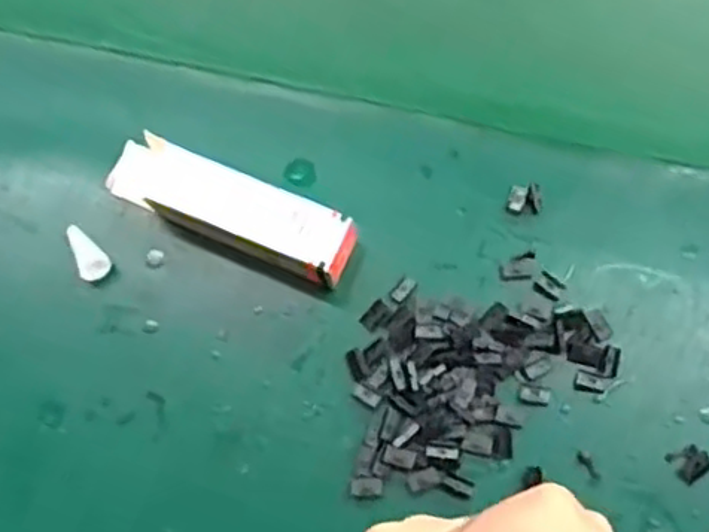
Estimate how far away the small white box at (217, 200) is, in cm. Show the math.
Opposite edges: (119, 158), (350, 258)
True size ≈ 11.7 cm
Size in pixels = √((350 - 119)² + (258 - 158)²) = 252 px
Focal length ≈ 870 px
Depth = focal length · true size / size in pixels = 870 · 11.7 / 252 = 40.4 cm
